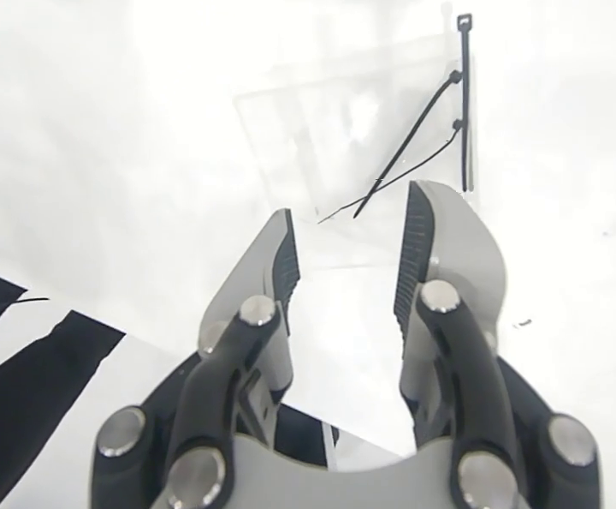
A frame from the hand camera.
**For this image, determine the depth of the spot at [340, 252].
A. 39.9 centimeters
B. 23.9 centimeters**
B.

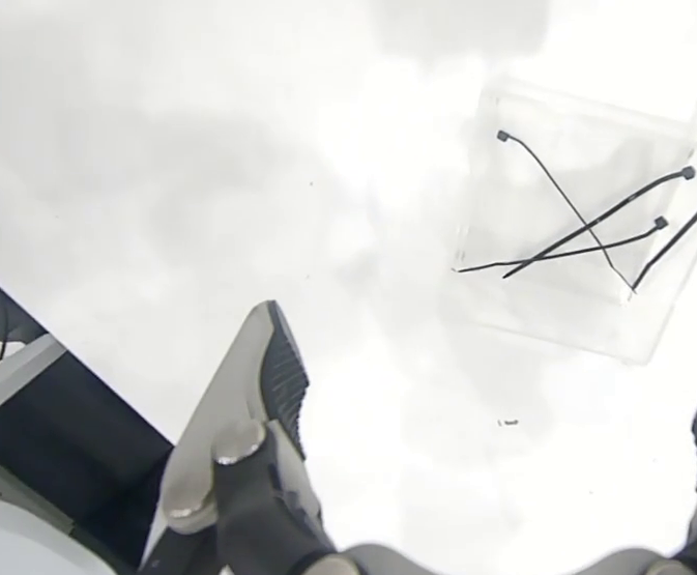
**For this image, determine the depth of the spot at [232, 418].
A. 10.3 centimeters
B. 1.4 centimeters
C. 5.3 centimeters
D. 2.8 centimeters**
A.

